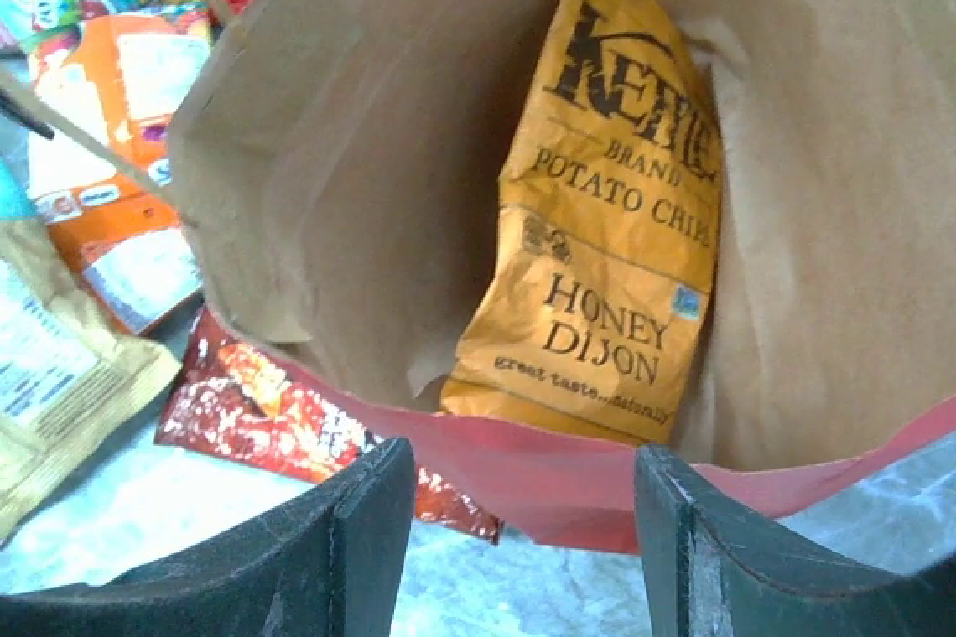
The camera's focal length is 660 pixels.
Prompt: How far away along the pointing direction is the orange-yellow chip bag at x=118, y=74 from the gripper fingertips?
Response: To be level with the orange-yellow chip bag at x=118, y=74, the gripper must still advance 0.315 m.

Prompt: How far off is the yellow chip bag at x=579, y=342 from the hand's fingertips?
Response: Distance from the fingertips to the yellow chip bag at x=579, y=342: 0.206 m.

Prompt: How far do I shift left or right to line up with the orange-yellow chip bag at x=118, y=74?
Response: The side offset from the fingertips to the orange-yellow chip bag at x=118, y=74 works out to 0.264 m to the left.

